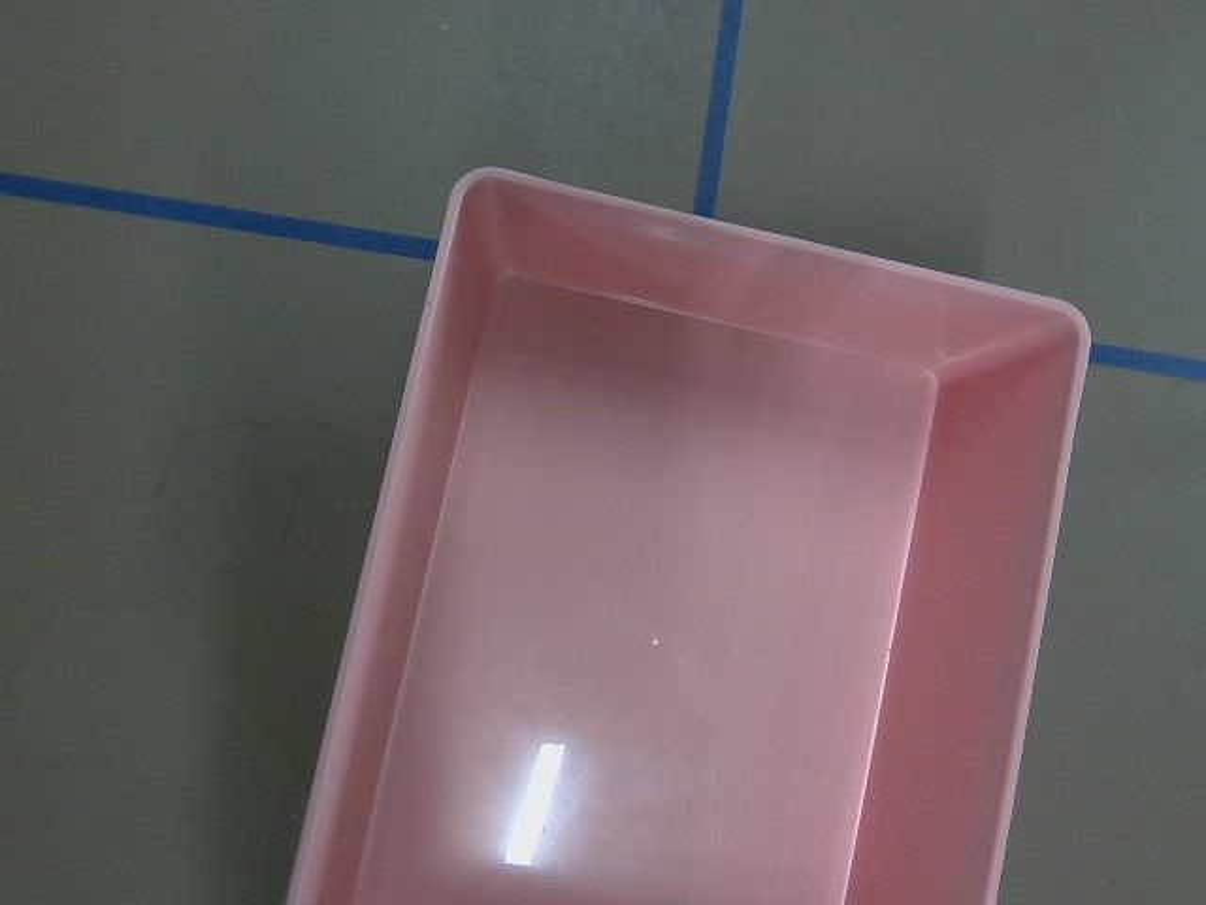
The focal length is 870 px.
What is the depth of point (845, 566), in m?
0.419
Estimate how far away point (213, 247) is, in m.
0.406
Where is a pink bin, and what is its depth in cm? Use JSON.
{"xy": [692, 641], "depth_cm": 41.1}
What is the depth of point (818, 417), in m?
0.422
